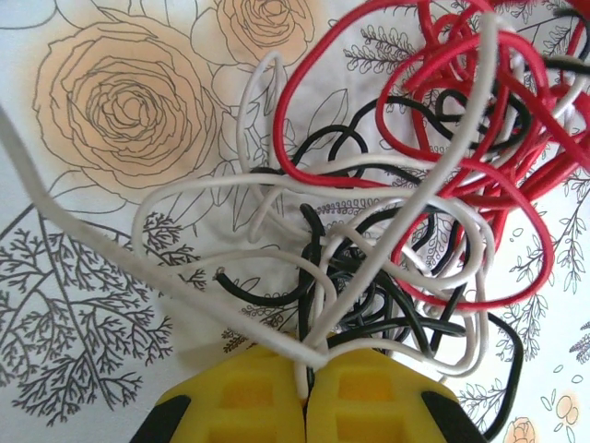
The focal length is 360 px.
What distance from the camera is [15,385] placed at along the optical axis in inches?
2.87

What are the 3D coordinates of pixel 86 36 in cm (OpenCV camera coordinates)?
(-4.7, -4.1, 7.8)

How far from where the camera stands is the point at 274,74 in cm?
9.4

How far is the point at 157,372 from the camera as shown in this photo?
83 millimetres

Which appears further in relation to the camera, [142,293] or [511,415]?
[511,415]

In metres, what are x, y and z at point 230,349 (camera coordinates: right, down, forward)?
(-0.017, 0.032, 0.089)

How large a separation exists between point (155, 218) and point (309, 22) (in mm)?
66

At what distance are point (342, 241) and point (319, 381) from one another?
0.110 ft

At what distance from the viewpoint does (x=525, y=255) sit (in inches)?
5.00

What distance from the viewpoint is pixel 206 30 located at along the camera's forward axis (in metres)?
0.088

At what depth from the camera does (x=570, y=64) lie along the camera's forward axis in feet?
0.284

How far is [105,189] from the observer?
0.079 meters

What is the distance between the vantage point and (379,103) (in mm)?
101

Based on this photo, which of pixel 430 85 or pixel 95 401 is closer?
pixel 95 401

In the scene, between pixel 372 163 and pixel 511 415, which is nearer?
pixel 372 163

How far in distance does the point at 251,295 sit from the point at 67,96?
0.060 metres
